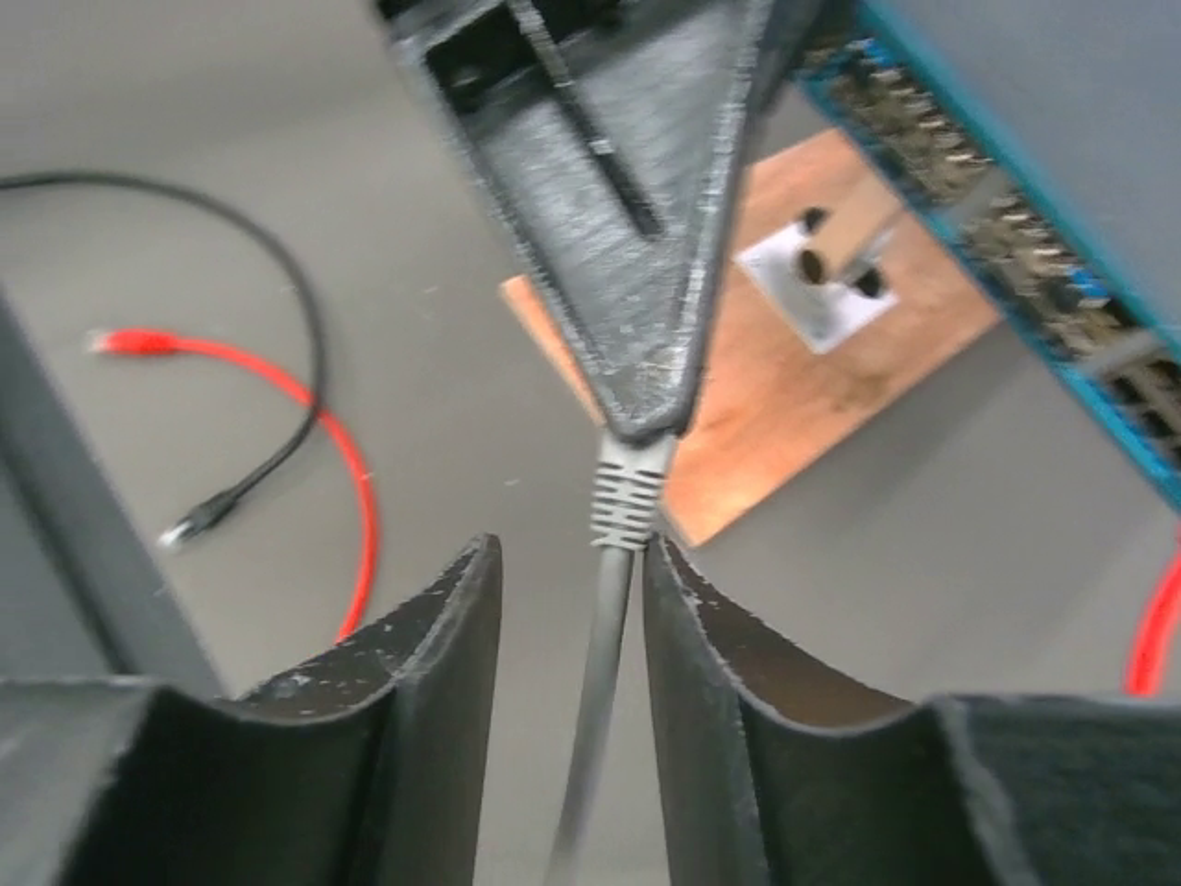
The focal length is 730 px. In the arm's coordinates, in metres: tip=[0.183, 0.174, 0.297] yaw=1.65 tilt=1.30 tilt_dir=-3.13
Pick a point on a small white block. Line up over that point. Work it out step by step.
Small white block: pixel (825, 277)
Where the gripper would land: (572, 547)
Error right in the picture ≈ 0.224 m
Error up in the picture ≈ 0.267 m
Picture right, in the arm's axes = (cos(yaw), sin(yaw)) = (cos(1.65), sin(1.65)) = (-0.079, 0.997)
Picture up, in the arm's axes = (-sin(yaw), cos(yaw)) = (-0.997, -0.079)
Move = error right × picture right + error up × picture up = 0.224 × (-0.079, 0.997) + 0.267 × (-0.997, -0.079) = (-0.284, 0.202) m
Target = tip + move = (0.183, 0.174) + (-0.284, 0.202) = (-0.101, 0.376) m
Length of the move = √((-0.284)² + 0.202²) = 0.349 m
Already lined up (within 0.02 m)? 0.349 ≥ 0.02, so no
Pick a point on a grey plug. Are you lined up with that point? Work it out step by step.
Grey plug: pixel (626, 495)
Where the gripper would land: (572, 547)
Error right in the picture ≈ 0.007 m
Error up in the picture ≈ 0.007 m
Picture right, in the arm's axes = (cos(yaw), sin(yaw)) = (cos(1.65), sin(1.65)) = (-0.079, 0.997)
Picture up, in the arm's axes = (-sin(yaw), cos(yaw)) = (-0.997, -0.079)
Move = error right × picture right + error up × picture up = 0.007 × (-0.079, 0.997) + 0.007 × (-0.997, -0.079) = (-0.008, 0.006) m
Target = tip + move = (0.183, 0.174) + (-0.008, 0.006) = (0.175, 0.180) m
Length of the move = √((-0.008)² + 0.006²) = 0.010 m
Lined up (within 0.02 m)? 0.010 < 0.02, so yes
